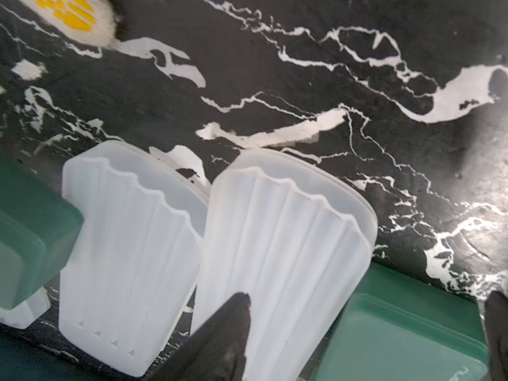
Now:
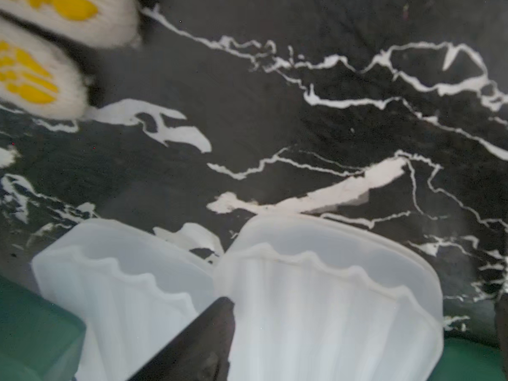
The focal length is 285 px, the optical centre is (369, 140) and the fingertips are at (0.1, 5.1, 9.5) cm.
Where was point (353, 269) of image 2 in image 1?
[318, 195]
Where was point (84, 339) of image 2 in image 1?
[81, 229]
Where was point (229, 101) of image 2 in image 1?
[223, 50]
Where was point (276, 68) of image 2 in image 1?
[260, 30]
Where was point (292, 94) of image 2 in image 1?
[269, 51]
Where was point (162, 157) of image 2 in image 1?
[166, 88]
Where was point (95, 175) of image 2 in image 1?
[108, 96]
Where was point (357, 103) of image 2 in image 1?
[314, 64]
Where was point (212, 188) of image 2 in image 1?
[201, 118]
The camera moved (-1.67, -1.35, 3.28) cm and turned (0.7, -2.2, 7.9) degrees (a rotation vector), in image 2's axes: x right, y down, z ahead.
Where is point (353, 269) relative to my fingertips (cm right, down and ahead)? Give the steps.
Same point in image 1: (318, 195)
Lens distortion: small
Without the rotation = (318, 195) rotated by (-0.7, 2.2, -7.9) degrees = (337, 204)
Disparity in y = 204 - 269 = -65 px
Pixels from centre = 204 - 140 = 64 px
Depth = (focal length * move down - pixels from centre * move ahead) / disparity = (285 * (-1.35) - 64 * 3.28) / (-65) = (-384.75 - 209.92) / (-65) = -594.67 / (-65) = 9.1 cm
Right of the camera ≈ -0.5 cm
Down from the camera ≈ 3.9 cm
Offset = (right, down, depth) - fingertips = (-0.5, 3.9, 9.1) - (0.1, 5.1, 9.5) = (-0.6, -1.2, -0.4) cm
Between the fingers? maybe
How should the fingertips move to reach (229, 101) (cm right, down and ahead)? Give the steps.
Same point in image 1: (223, 50)
Lens distortion: small, but non-square pixels can throw off triangulation
Estimated depth ≈ 8.2 cm
Right of the camera = (x - centre x) * depth / focal length = (229 - 369) * 8.2 / 285 = -4.0 cm
Down from the camera = (y - centre y) * depth / focal length = (101 - 140) * 8.2 / 285 = -1.1 cm
Offset = (right, down, depth) - fingertips = (-4.0, -1.1, 8.2) - (0.1, 5.1, 9.5) = (-4.1, -6.2, -1.3) cm
Between the fingers? no
